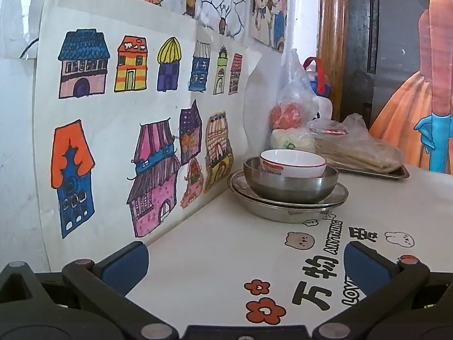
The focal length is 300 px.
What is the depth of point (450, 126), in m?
0.867
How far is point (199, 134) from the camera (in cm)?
37.1
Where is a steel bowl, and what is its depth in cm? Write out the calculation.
Location: (298, 190)
Edge pixels: (245, 176), (334, 187)
Size in the image = √((334 - 245)² + (187 - 176)²) = 90 px
Real size ≈ 11.7 cm
Distance from the camera = focal length × real size / size in the image = 300 × 11.7 / 90 = 39.0 cm
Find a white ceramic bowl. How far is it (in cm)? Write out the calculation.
Location: (284, 166)
Edge pixels: (260, 161), (325, 165)
Size in the image = √((325 - 260)² + (165 - 161)²) = 65 px
Real size ≈ 8.2 cm
Distance from the camera = focal length × real size / size in the image = 300 × 8.2 / 65 = 37.8 cm
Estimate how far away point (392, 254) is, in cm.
30.8
